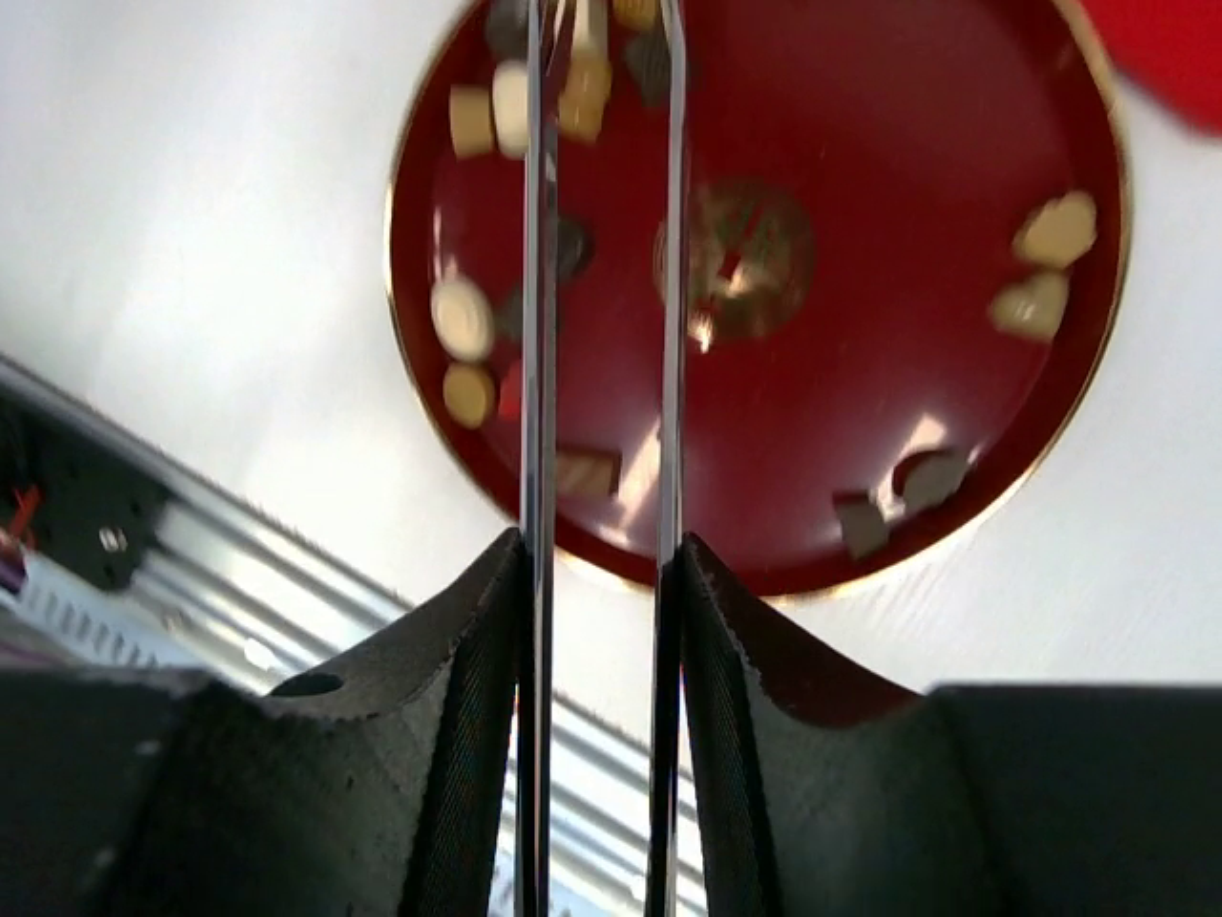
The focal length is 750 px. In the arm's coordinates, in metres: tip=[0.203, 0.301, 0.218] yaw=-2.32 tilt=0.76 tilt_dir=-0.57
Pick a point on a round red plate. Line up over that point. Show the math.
Round red plate: pixel (892, 134)
Going straight down, the gripper lands at: (680, 443)
Offset right in the picture ~ 0.087 m
Offset up in the picture ~ 0.133 m
Picture right, in the arm's axes = (cos(yaw), sin(yaw)) = (cos(-2.32), sin(-2.32)) = (-0.681, -0.732)
Picture up, in the arm's axes = (-sin(yaw), cos(yaw)) = (0.732, -0.681)
Move = offset right * picture right + offset up * picture up = 0.087 * (-0.681, -0.732) + 0.133 * (0.732, -0.681) = (0.038, -0.154) m
Target = tip + move = (0.203, 0.301) + (0.038, -0.154) = (0.241, 0.147) m
Distance to move = sqrt(0.038**2 + (-0.154)**2) = 0.159 m
Lined up already (within 0.02 m)? 0.159 >= 0.02, so no
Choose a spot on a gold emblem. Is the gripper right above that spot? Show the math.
Gold emblem: pixel (749, 237)
Going straight down, the gripper lands at: (680, 443)
Offset right in the picture ~ 0.029 m
Offset up in the picture ~ 0.091 m
Picture right, in the arm's axes = (cos(yaw), sin(yaw)) = (cos(-2.32), sin(-2.32)) = (-0.681, -0.732)
Picture up, in the arm's axes = (-sin(yaw), cos(yaw)) = (0.732, -0.681)
Move = offset right * picture right + offset up * picture up = 0.029 * (-0.681, -0.732) + 0.091 * (0.732, -0.681) = (0.047, -0.083) m
Target = tip + move = (0.203, 0.301) + (0.047, -0.083) = (0.250, 0.218) m
Distance to move = sqrt(0.047**2 + (-0.083)**2) = 0.095 m
Lined up (within 0.02 m)? 0.095 >= 0.02, so no
